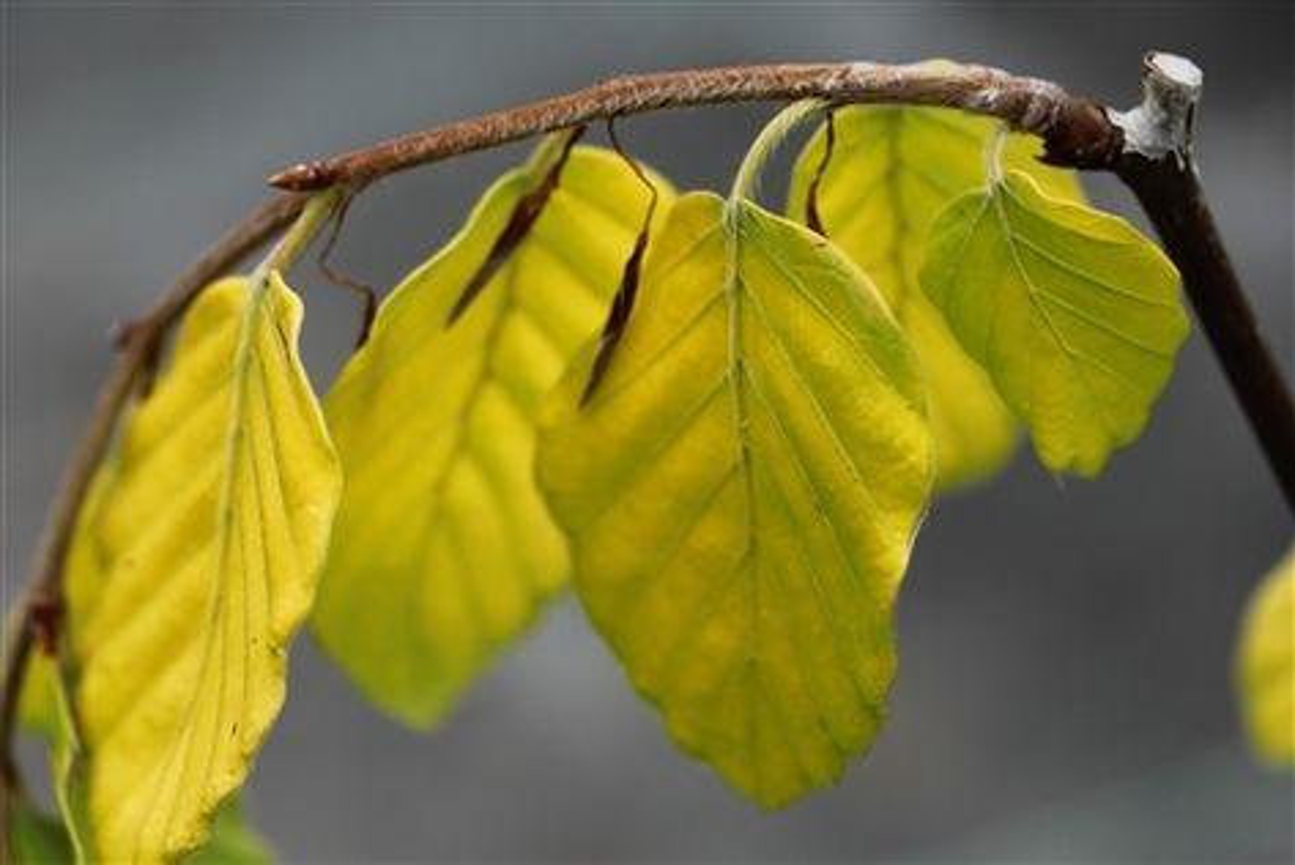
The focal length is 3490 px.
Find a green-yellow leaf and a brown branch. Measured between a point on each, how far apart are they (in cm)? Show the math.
Green-yellow leaf: pixel (746, 494), depth ≈ 36.9 cm
Brown branch: pixel (732, 86), depth ≈ 34.4 cm
Gap across the image ≈ 4.1 cm
Depth gap = 36.9 − 34.4 = 2.5 cm
Straight-line distance = √(gap across the image² + depth gap²) = √(4.1² + 2.5²) = 4.8 cm
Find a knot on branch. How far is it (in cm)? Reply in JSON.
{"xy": [1162, 108], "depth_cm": 36.1}
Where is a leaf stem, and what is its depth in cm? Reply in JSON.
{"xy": [305, 231], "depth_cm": 35.6}
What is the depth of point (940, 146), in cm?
40.3
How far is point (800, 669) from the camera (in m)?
0.372
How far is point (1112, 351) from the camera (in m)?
0.374
